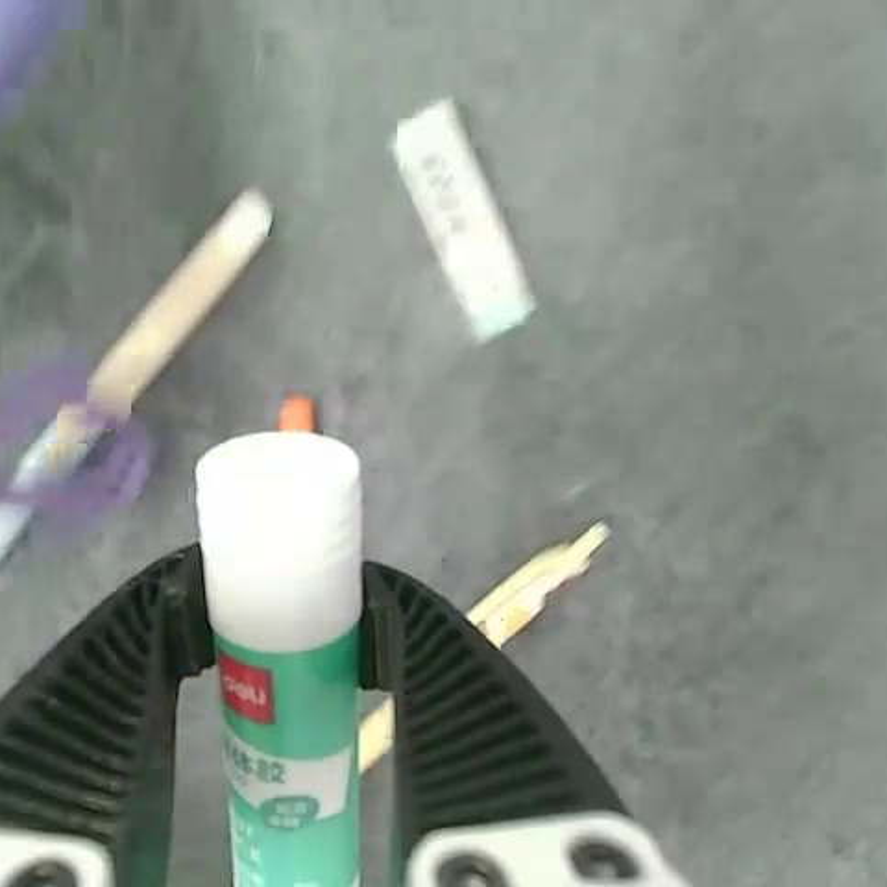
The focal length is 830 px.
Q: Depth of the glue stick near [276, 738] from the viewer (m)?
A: 0.119 m, roughly.
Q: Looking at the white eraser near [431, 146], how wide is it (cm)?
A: Looks like 2.2 cm.
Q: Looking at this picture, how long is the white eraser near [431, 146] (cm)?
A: I make the white eraser near [431, 146] about 6.6 cm.
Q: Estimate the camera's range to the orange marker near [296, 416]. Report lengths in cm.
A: Estimated at 24.6 cm.
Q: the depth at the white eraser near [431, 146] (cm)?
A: Estimated at 24.0 cm.
